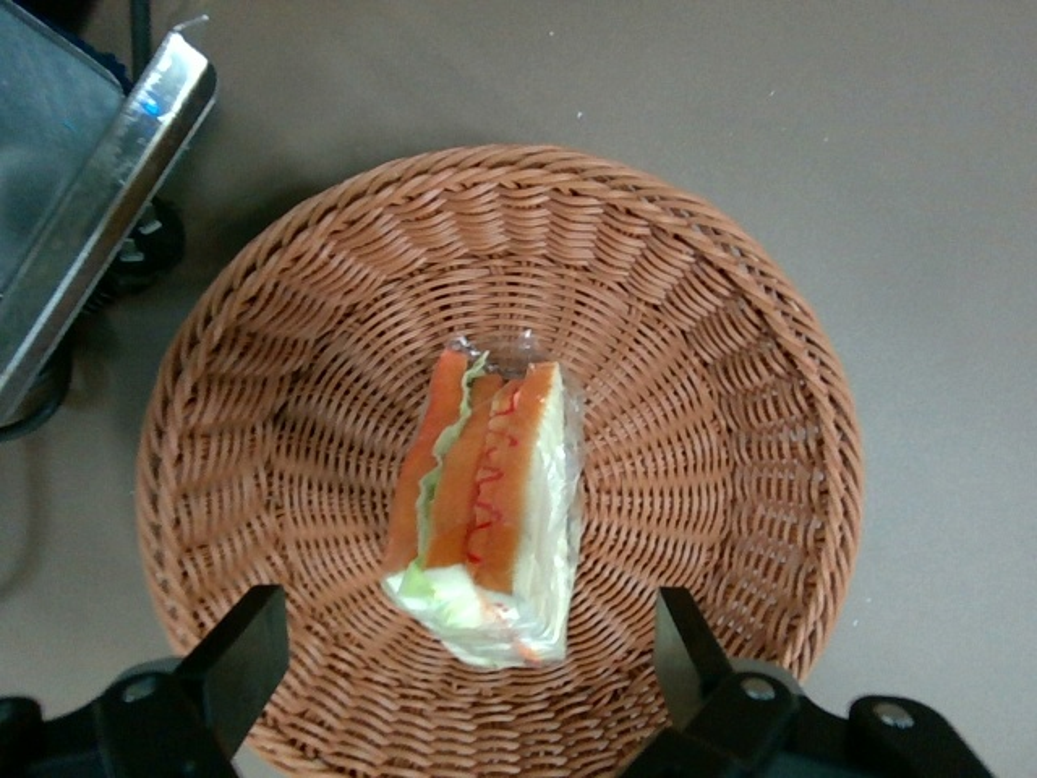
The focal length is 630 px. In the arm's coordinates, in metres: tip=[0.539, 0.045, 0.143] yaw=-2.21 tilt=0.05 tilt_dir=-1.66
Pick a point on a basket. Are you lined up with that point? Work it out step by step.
Basket: at (697, 324)
Where the gripper would land: (476, 587)
Offset right in the image: about 0.095 m
Offset up in the image: about 0.067 m
Image right, in the arm's axes = (cos(yaw), sin(yaw)) = (cos(-2.21), sin(-2.21)) = (-0.597, -0.803)
Image up, in the arm's axes = (-sin(yaw), cos(yaw)) = (0.803, -0.597)
Move = offset right * image right + offset up * image up = 0.095 * (-0.597, -0.803) + 0.067 * (0.803, -0.597) = (-0.003, -0.116) m
Goal = tip + move = (0.539, 0.045) + (-0.003, -0.116) = (0.536, -0.071) m
Distance to move = sqrt((-0.003)^2 + (-0.116)^2) = 0.116 m
Lined up (within 0.02 m)? 0.116 >= 0.02, so no
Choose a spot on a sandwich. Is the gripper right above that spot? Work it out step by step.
Sandwich: at (482, 504)
Where the gripper would land: (476, 587)
Offset right in the image: about 0.002 m
Offset up in the image: about 0.016 m
Image right, in the arm's axes = (cos(yaw), sin(yaw)) = (cos(-2.21), sin(-2.21)) = (-0.597, -0.803)
Image up, in the arm's axes = (-sin(yaw), cos(yaw)) = (0.803, -0.597)
Move = offset right * image right + offset up * image up = 0.002 * (-0.597, -0.803) + 0.016 * (0.803, -0.597) = (0.012, -0.011) m
Goal = tip + move = (0.539, 0.045) + (0.012, -0.011) = (0.551, 0.034) m
Distance to move = sqrt(0.012^2 + (-0.011)^2) = 0.016 m
Lined up (within 0.02 m)? 0.016 < 0.02, so yes
